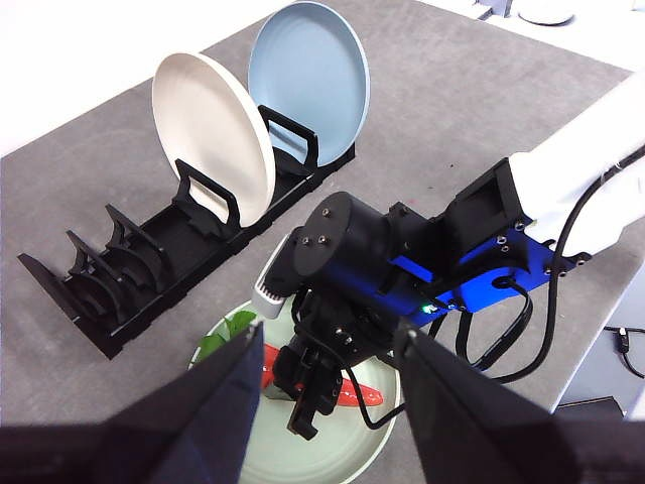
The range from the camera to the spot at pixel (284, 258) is 331 mm.
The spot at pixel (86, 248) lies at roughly 484 mm from the camera.
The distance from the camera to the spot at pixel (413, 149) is 665 mm.
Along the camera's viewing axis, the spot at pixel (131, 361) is 477 mm out.
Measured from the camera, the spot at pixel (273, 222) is 589 mm away.
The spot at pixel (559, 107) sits 709 mm from the camera.
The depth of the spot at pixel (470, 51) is 825 mm.
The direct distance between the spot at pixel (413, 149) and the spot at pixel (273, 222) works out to 235 mm.
